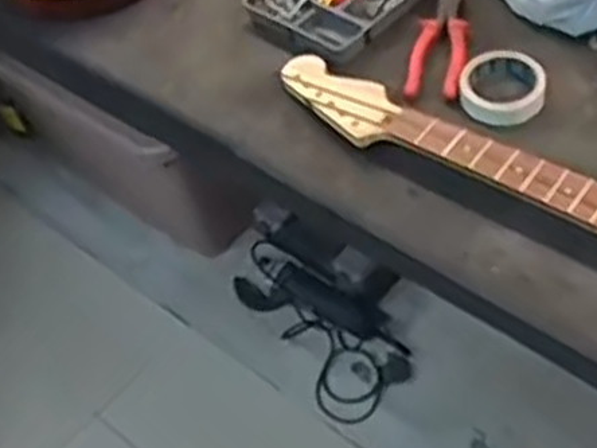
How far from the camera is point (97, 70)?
1205 millimetres

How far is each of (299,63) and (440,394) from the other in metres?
0.76

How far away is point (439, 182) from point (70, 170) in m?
1.33

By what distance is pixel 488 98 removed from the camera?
106.0 cm

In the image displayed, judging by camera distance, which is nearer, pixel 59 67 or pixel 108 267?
pixel 59 67

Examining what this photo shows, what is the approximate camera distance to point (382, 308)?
5.698ft

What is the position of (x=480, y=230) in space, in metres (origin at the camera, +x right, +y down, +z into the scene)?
(0.183, 0.007, 0.951)

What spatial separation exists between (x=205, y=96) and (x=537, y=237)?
430 millimetres

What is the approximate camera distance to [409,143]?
1004 millimetres

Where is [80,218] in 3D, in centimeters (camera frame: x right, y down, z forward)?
(-46.1, -1.1, 204.6)

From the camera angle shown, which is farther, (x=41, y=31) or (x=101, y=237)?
(x=101, y=237)

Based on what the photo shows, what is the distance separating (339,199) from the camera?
3.308ft

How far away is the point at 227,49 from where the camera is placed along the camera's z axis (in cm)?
119.5

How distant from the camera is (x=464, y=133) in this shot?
983mm

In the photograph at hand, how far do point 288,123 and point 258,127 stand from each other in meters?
0.03

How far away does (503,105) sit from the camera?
41.11 inches

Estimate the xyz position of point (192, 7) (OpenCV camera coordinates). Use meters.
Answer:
(-0.140, -0.288, 1.281)

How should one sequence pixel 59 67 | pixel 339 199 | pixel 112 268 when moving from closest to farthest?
pixel 339 199 < pixel 59 67 < pixel 112 268

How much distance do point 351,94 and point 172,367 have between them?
0.88 metres

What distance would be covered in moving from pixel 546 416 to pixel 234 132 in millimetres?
807

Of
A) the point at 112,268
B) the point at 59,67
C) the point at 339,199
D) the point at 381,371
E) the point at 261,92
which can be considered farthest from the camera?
the point at 112,268

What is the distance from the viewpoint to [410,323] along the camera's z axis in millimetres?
1710
